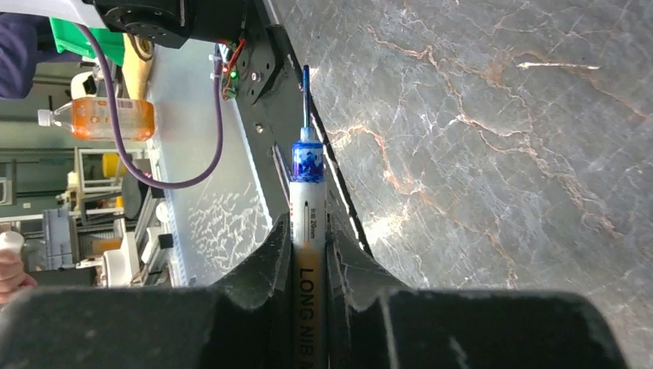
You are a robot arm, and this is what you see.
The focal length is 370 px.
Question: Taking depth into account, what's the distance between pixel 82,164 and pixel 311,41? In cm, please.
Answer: 415 cm

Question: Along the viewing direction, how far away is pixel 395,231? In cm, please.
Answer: 25 cm

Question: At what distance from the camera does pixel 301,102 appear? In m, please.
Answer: 0.33 m

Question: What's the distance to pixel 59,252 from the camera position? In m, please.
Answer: 3.00 m

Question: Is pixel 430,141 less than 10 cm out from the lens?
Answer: no

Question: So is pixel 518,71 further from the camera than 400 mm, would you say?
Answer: no

